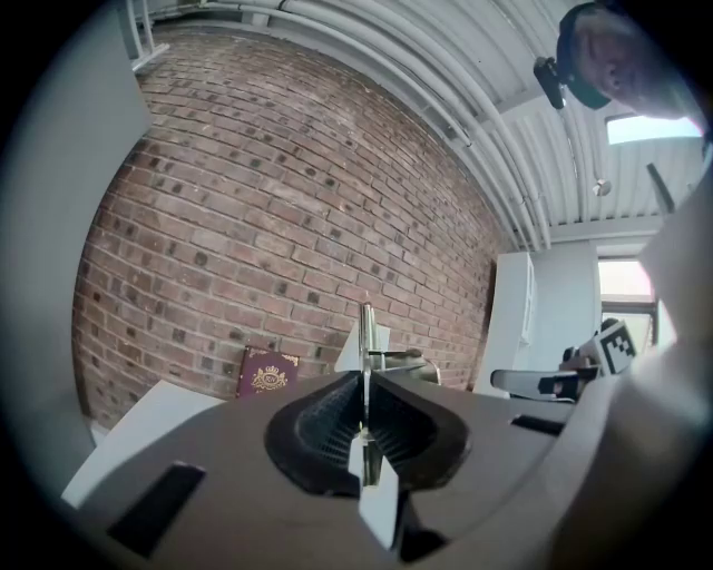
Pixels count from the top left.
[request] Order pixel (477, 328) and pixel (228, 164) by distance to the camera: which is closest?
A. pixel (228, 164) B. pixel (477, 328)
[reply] A
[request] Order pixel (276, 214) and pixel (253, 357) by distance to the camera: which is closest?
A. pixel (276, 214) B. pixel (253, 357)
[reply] B
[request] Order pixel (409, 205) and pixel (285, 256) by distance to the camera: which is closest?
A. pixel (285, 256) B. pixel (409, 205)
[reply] A
